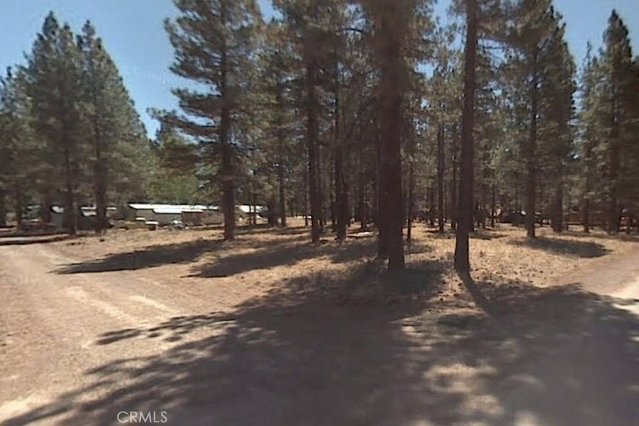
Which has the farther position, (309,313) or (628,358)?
(309,313)

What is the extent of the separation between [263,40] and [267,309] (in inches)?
678

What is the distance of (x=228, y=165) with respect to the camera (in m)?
24.4

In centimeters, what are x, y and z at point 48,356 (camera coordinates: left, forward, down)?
(337, 668, 178)

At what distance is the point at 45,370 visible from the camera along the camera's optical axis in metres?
6.08

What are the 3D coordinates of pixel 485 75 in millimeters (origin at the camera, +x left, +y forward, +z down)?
(-4457, 14430, -3685)

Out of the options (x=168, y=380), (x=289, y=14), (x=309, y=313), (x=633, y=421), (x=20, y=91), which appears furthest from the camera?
(x=20, y=91)

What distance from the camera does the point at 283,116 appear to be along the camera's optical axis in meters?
26.2

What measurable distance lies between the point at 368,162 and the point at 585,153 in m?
18.6

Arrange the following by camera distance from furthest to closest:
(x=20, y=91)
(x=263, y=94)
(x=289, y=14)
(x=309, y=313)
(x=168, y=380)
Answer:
(x=20, y=91), (x=263, y=94), (x=289, y=14), (x=309, y=313), (x=168, y=380)

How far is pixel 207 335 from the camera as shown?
7.56 m

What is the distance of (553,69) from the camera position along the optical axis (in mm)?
25922

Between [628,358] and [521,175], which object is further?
[521,175]

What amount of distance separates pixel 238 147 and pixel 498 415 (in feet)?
70.9

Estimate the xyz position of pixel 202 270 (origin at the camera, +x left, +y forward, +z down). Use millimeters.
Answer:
(3582, 16422, 1748)

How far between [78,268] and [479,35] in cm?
1390

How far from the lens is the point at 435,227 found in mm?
38625

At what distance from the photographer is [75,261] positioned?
20.0 m

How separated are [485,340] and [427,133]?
19.4 meters

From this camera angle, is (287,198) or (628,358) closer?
(628,358)

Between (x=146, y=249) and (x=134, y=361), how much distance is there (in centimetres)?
1854

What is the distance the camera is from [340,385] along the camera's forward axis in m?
5.28

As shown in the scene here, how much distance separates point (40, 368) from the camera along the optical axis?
6.17 meters
